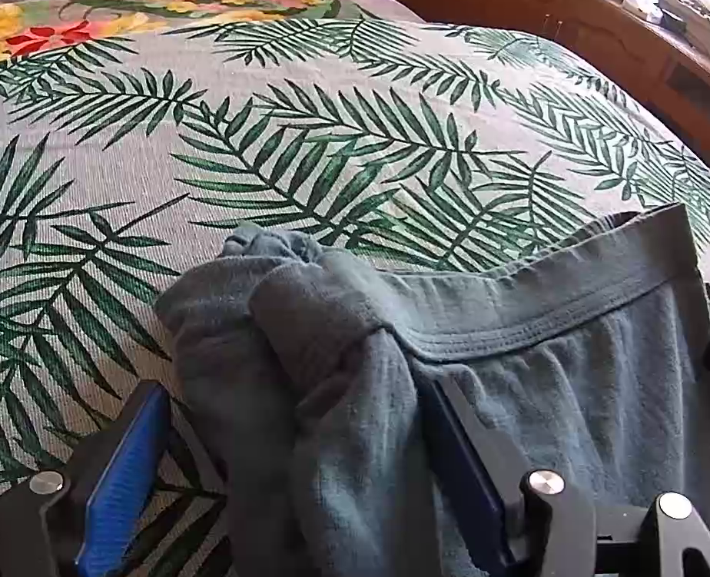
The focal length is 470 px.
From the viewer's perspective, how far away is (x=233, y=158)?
19.1 cm

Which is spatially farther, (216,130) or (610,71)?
(610,71)

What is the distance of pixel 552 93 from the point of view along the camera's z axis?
31.4 centimetres

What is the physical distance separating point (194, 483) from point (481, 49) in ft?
1.186

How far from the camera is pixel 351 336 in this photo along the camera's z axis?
0.352 ft

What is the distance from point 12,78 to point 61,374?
0.210 metres

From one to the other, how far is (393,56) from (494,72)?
0.259ft

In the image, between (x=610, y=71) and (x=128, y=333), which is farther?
(x=610, y=71)

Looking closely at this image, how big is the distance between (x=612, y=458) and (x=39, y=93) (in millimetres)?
308

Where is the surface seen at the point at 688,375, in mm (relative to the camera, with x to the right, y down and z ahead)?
(139, 36, 158)

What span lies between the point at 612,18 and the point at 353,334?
146.2 cm

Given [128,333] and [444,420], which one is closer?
[444,420]

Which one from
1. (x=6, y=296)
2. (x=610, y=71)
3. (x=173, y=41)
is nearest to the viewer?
(x=6, y=296)

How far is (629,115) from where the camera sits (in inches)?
13.16

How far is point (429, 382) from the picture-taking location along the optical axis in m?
0.110

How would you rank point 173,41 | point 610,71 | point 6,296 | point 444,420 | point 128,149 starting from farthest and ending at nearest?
point 610,71
point 173,41
point 128,149
point 6,296
point 444,420

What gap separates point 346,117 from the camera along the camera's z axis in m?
0.228

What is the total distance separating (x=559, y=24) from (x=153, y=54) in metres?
1.440

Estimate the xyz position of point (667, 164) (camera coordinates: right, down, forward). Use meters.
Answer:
(0.242, -0.090, 0.297)

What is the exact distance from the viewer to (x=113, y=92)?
209 mm

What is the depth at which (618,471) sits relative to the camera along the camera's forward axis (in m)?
0.130

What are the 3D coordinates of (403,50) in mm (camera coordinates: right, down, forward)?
(37, -163, 300)

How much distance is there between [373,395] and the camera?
10.3cm
